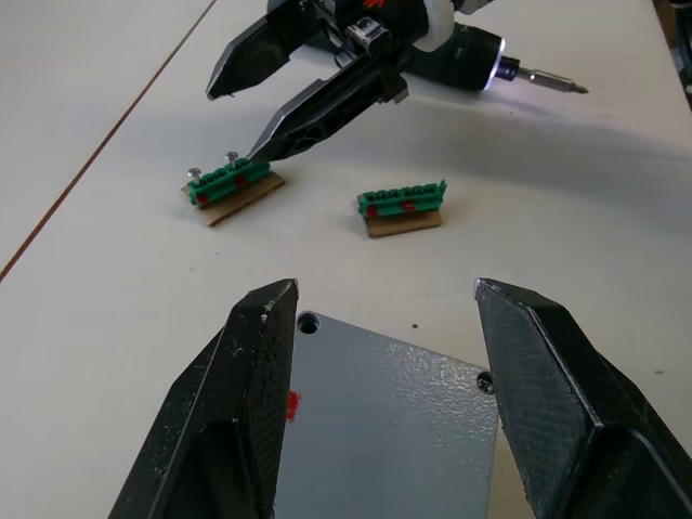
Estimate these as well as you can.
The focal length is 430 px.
The point at (53, 220): less than 290 mm from camera? (Y/N)
Y

The point at (237, 415): less than 24 mm from camera? (Y/N)
N

The point at (421, 493): less than 200 mm from camera? (Y/N)
Y

